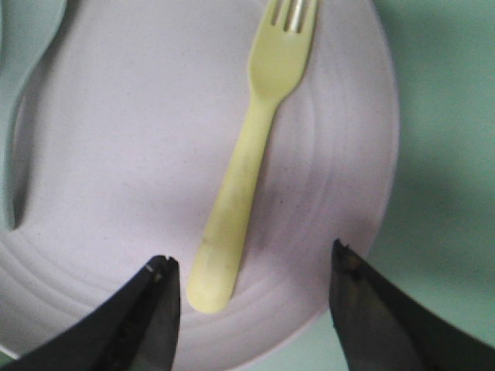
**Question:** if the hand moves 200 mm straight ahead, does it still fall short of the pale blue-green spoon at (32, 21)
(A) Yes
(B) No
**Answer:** (B) No

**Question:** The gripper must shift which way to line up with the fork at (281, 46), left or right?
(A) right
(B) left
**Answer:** (A) right

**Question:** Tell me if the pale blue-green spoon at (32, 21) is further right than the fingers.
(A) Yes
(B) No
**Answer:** (B) No

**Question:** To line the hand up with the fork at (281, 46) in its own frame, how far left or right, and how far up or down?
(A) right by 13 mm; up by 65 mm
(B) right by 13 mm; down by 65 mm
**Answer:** (A) right by 13 mm; up by 65 mm

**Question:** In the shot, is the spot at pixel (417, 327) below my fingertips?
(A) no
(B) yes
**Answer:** (B) yes

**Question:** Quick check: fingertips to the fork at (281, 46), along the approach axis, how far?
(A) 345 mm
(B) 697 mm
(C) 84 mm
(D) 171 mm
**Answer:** (C) 84 mm

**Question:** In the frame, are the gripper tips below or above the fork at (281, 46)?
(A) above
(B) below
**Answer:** (B) below

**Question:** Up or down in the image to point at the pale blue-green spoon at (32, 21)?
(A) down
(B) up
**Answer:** (B) up

